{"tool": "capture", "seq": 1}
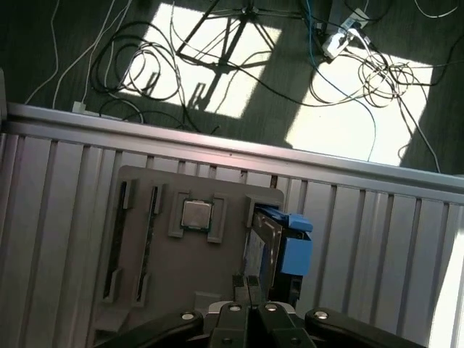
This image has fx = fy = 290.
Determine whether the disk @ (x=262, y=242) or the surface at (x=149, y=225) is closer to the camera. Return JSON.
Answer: {"estimate": "disk @ (x=262, y=242)"}
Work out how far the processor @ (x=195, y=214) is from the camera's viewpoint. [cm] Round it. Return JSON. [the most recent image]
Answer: {"estimate_cm": 34}
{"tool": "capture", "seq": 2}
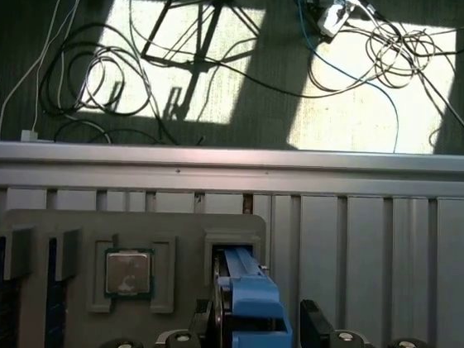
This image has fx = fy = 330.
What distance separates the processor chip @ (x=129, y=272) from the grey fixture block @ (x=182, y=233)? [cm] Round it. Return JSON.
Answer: {"estimate_cm": 5}
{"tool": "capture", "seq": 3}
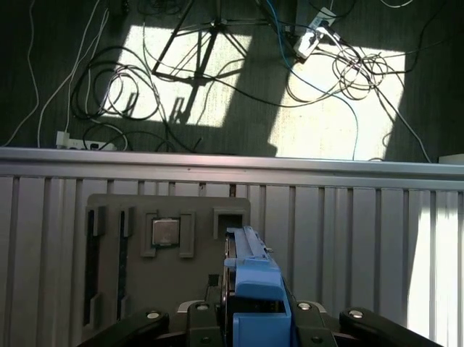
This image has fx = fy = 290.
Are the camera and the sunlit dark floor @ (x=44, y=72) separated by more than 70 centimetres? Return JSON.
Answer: {"estimate": true}
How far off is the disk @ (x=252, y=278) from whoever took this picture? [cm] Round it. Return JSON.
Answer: {"estimate_cm": 11}
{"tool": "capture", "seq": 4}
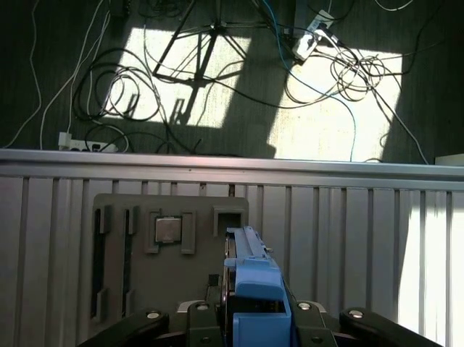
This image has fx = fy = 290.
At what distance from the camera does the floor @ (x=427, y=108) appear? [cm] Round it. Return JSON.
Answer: {"estimate_cm": 130}
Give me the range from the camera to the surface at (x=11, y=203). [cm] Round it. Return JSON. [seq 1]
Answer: {"estimate_cm": 35}
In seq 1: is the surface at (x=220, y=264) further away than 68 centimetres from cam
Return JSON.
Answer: {"estimate": false}
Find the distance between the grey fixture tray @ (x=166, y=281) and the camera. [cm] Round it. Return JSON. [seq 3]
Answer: {"estimate_cm": 36}
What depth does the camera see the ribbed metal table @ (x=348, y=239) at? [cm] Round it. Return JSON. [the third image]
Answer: {"estimate_cm": 39}
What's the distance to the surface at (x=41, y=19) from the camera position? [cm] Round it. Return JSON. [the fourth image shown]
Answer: {"estimate_cm": 123}
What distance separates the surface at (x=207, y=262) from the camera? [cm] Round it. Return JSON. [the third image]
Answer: {"estimate_cm": 36}
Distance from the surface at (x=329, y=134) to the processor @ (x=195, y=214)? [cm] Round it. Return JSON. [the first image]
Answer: {"estimate_cm": 103}
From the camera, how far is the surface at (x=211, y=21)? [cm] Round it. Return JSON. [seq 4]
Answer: {"estimate_cm": 126}
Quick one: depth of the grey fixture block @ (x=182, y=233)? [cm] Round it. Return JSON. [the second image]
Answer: {"estimate_cm": 26}
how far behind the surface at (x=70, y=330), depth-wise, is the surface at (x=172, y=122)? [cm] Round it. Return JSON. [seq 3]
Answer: {"estimate_cm": 86}
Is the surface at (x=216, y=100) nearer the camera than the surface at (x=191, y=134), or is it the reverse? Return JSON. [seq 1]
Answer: {"estimate": "surface at (x=191, y=134)"}
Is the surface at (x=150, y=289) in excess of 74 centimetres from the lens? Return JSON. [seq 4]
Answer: {"estimate": false}
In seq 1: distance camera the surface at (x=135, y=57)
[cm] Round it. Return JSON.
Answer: {"estimate_cm": 120}
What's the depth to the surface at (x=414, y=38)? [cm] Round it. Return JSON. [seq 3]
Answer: {"estimate_cm": 129}
